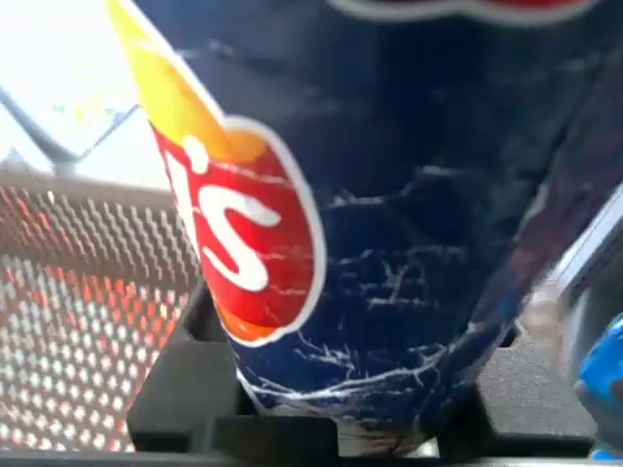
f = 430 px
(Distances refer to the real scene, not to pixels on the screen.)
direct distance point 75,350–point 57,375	1.9 centimetres.
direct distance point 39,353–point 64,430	6.4 centimetres.
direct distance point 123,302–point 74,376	6.0 centimetres.
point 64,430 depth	27.0 centimetres.
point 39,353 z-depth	30.2 centimetres.
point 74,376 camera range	29.0 centimetres.
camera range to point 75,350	30.0 centimetres.
